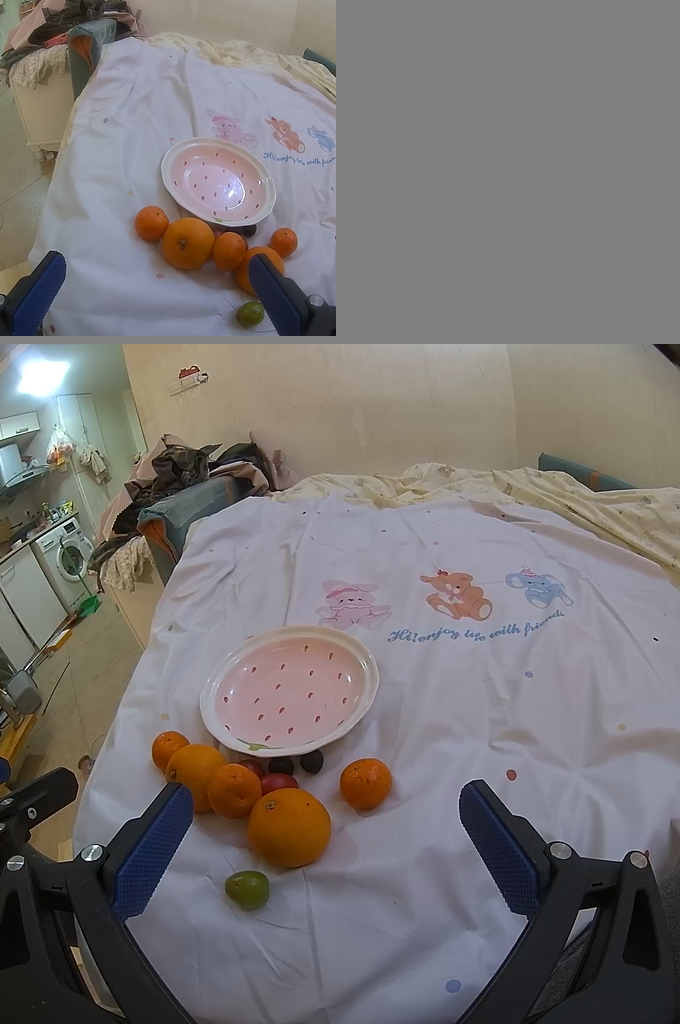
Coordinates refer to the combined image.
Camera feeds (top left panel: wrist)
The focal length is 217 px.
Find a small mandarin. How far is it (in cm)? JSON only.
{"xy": [152, 223], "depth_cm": 26.0}
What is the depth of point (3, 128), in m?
1.250
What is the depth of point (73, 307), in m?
0.200
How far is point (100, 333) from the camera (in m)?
0.185
